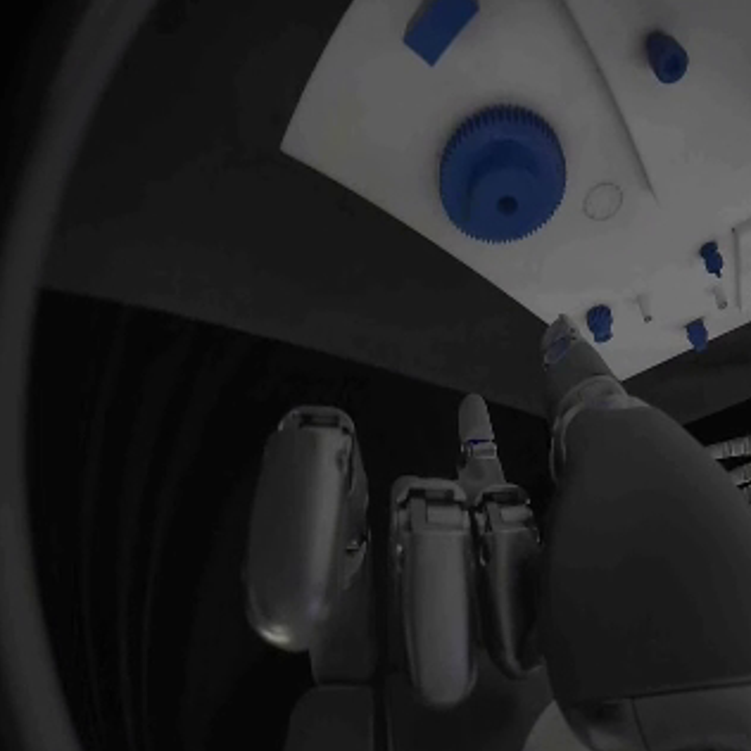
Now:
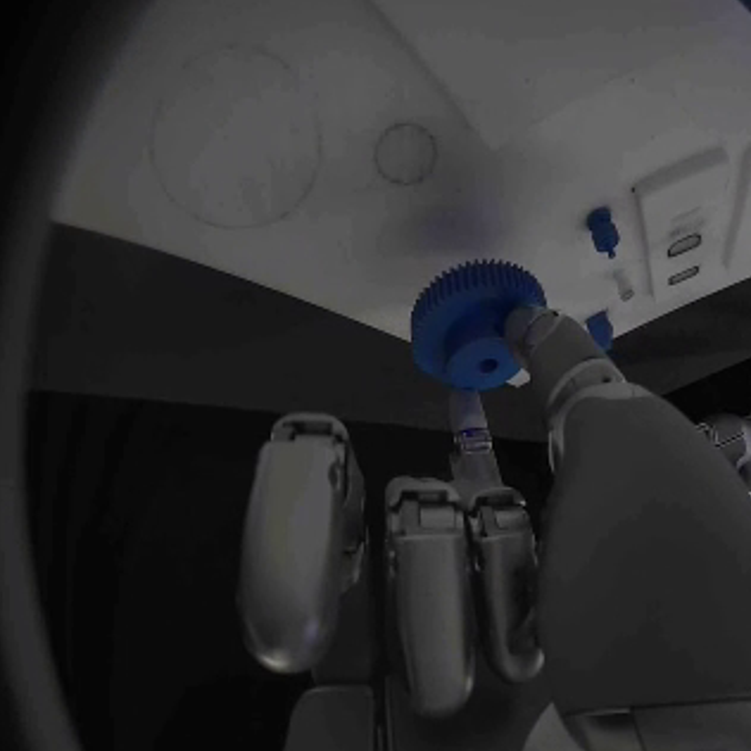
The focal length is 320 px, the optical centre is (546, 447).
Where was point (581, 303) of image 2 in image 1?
[685, 310]
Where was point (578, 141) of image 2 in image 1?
[703, 200]
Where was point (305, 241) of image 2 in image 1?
[519, 244]
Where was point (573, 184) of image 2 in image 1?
[696, 226]
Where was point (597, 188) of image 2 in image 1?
[710, 229]
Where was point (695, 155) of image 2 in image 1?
out of view
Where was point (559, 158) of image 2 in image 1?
[690, 210]
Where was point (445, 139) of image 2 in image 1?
[627, 194]
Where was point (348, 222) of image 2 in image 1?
[552, 237]
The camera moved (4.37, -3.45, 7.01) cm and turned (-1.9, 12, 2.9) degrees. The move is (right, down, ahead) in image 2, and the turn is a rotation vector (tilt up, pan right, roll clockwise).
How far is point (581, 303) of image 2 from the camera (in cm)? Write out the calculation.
Same point in image 1: (685, 310)
Lens distortion: too large to triangulate
Depth ≈ 23.6 cm
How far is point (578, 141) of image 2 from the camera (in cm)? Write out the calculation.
Same point in image 1: (703, 200)
Lens distortion: too large to triangulate
Depth ≈ 11.1 cm
